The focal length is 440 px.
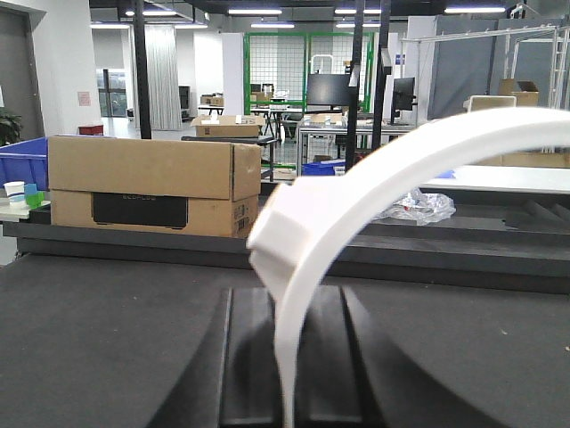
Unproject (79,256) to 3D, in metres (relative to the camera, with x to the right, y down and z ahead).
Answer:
(-0.500, 0.138, 1.081)

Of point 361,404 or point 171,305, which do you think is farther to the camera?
point 171,305

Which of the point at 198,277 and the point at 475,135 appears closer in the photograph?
the point at 475,135

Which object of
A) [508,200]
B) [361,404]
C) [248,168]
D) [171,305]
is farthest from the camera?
[508,200]

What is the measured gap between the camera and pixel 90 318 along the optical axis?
0.829m

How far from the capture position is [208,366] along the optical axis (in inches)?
3.11

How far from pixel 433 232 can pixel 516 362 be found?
0.550 m

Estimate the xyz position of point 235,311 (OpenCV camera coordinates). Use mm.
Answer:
(-10, 23, 92)

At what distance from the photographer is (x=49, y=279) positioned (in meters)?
0.996

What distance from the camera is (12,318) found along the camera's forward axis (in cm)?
82.8

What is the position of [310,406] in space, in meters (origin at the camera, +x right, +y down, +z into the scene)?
(0.004, 0.033, 0.070)

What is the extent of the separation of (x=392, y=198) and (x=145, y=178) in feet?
3.242

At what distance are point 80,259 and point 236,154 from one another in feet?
1.544

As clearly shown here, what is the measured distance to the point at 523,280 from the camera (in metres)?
0.945

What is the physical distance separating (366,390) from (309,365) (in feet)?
0.038

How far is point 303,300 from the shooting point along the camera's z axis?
8.0cm

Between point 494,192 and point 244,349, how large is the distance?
1913 millimetres

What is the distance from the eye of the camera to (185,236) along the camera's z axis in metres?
1.017

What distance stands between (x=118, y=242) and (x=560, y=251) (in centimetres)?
111.5

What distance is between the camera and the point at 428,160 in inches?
3.07

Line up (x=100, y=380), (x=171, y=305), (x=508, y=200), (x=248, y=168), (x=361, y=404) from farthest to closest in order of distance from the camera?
1. (x=508, y=200)
2. (x=248, y=168)
3. (x=171, y=305)
4. (x=100, y=380)
5. (x=361, y=404)

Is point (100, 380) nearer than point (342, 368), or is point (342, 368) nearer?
point (342, 368)

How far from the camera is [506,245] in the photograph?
1181mm
